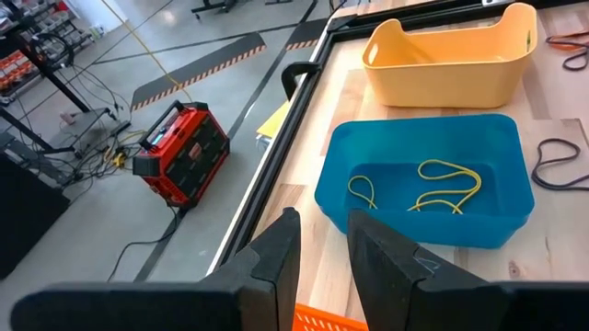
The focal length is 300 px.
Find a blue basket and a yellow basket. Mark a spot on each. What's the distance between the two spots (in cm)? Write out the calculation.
Blue basket: pixel (379, 150), depth ~ 37.6 cm
Yellow basket: pixel (451, 68), depth ~ 35.7 cm
Difference in the image plane ~ 12.8 cm
Depth difference = 37.6 - 35.7 = 1.9 cm
Straight-line distance = sqrt(difference in the image plane**2 + depth difference**2) = sqrt(12.8**2 + 1.9**2) = 12.9 cm
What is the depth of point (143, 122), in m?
2.642
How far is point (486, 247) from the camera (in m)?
0.278
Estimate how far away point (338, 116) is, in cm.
48.4
